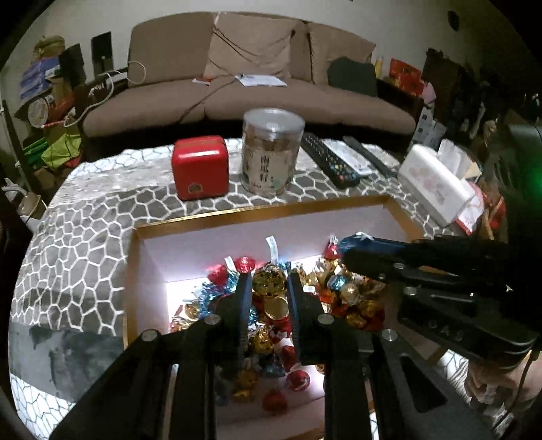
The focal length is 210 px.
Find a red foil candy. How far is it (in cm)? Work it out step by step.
Pixel: (219, 272)
Opposite edges: (214, 283), (223, 264)
Span in the image = sqrt((223 - 214)**2 + (283 - 264)**2) = 21 px
Real span ~ 1.9 cm
Depth = focal length * real span / span in the image = 210 * 1.9 / 21 = 19.0 cm
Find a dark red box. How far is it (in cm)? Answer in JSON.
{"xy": [200, 170], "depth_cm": 24.2}
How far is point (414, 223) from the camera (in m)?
0.166
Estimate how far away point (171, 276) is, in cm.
18.3
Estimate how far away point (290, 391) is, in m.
0.138
